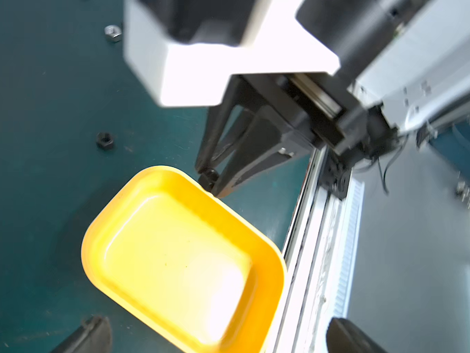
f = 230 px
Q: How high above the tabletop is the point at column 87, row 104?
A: It's 0 centimetres up.
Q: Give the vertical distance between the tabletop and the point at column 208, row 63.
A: Its height is 29 centimetres.
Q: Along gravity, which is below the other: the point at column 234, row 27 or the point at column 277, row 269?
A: It's the point at column 277, row 269.
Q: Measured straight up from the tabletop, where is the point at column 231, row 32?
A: It's 30 centimetres up.
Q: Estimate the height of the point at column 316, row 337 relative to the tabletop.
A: Its height is 0 centimetres.
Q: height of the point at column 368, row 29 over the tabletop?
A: It's 30 centimetres up.
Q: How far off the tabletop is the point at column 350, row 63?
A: It's 28 centimetres up.
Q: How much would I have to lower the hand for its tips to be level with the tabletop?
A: The drop is 24 centimetres.
